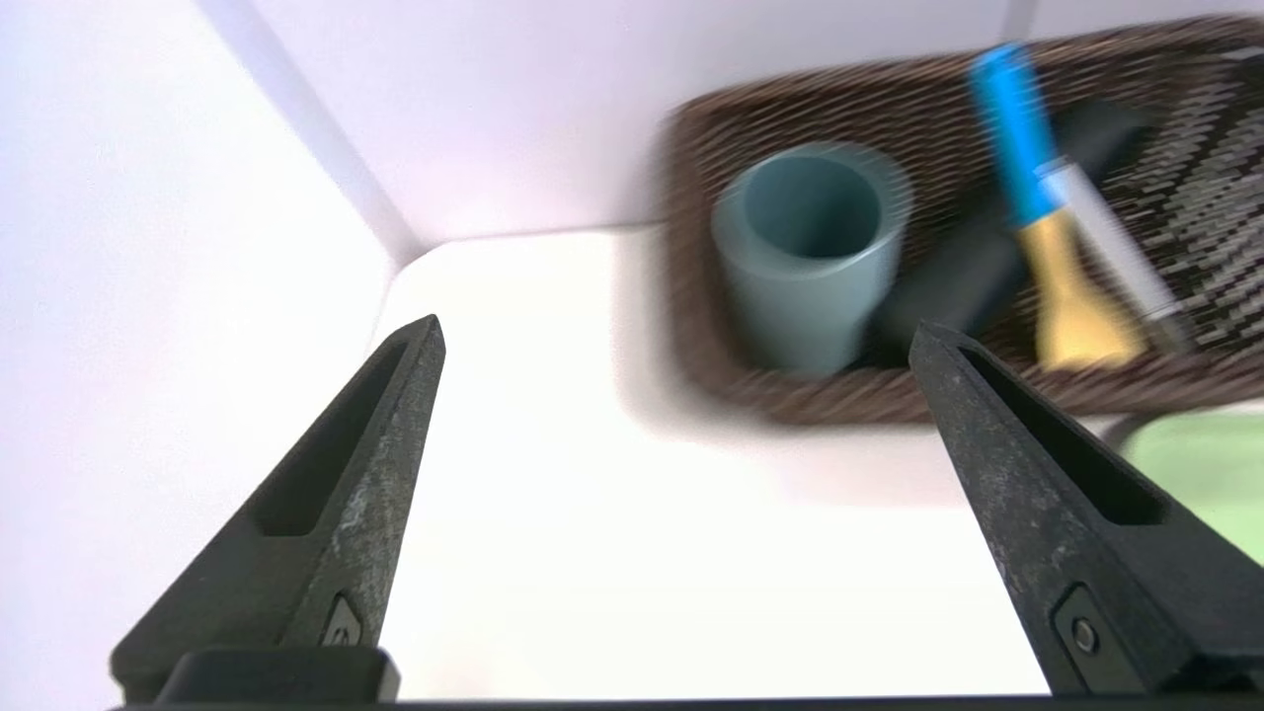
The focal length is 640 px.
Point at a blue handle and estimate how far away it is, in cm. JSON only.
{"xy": [1002, 77], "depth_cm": 30.7}
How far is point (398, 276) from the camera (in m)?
0.471
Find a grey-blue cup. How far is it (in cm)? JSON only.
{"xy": [810, 218], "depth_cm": 33.1}
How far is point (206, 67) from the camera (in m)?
0.320
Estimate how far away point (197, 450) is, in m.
0.305
